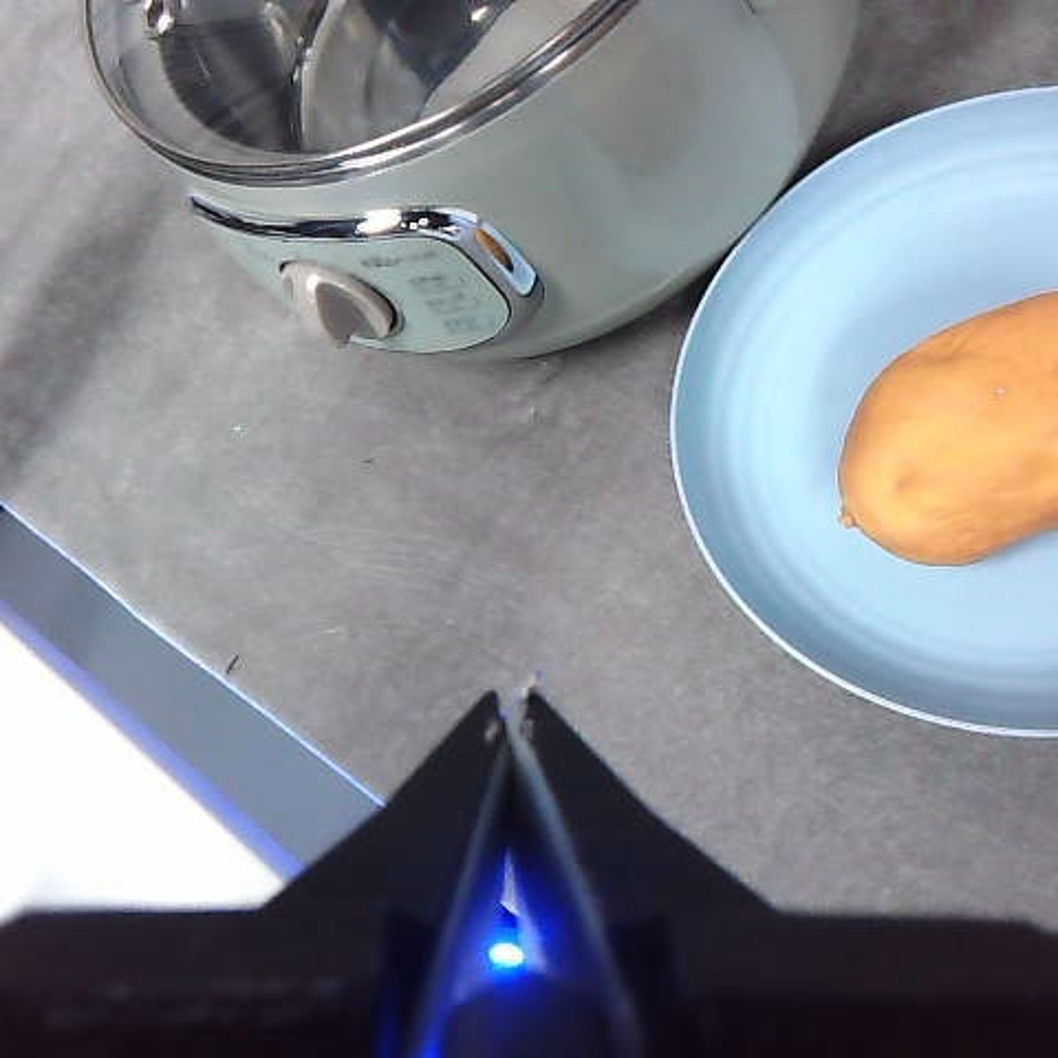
Operator: relative to the potato, is the knob left or right in the picture?
Robot: Left
Operator: To place the blue plate at <995, 199> at the potato, would a person move it down or up in the picture?
Robot: Down
Operator: Pretend the robot grabs the knob and brings it to the blue plate at <995, 199>. Does the gripper carry it left or right in the frame?
Robot: Right
